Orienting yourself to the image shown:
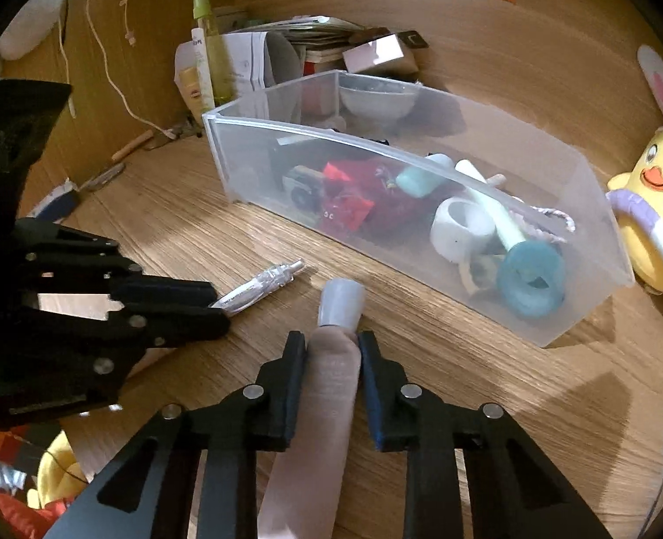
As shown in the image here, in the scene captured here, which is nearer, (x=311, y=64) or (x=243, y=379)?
(x=243, y=379)

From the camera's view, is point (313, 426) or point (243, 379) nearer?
point (313, 426)

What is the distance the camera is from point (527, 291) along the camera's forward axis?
0.105 meters

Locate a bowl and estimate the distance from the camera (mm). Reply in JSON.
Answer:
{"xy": [375, 97], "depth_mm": 226}

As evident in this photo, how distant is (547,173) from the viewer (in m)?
0.172

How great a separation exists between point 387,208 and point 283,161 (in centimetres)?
6.5

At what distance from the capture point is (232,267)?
162 millimetres

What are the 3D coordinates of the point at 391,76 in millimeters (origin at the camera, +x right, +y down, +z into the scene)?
(74, -236, 264)

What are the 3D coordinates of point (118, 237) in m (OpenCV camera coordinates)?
(-0.193, -0.030, 0.190)

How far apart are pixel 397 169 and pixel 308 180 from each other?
0.184 ft

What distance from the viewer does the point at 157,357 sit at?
116 millimetres

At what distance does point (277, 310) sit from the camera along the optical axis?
143 millimetres

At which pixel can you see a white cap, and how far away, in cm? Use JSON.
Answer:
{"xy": [341, 304], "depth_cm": 12.3}

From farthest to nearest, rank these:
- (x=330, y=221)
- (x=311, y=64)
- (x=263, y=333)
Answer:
1. (x=311, y=64)
2. (x=330, y=221)
3. (x=263, y=333)

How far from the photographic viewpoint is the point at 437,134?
0.220m

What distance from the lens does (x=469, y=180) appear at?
0.091m

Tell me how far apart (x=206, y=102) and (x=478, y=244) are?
1.166 feet

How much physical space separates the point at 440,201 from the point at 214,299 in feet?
0.400

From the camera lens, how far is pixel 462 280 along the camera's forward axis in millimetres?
129
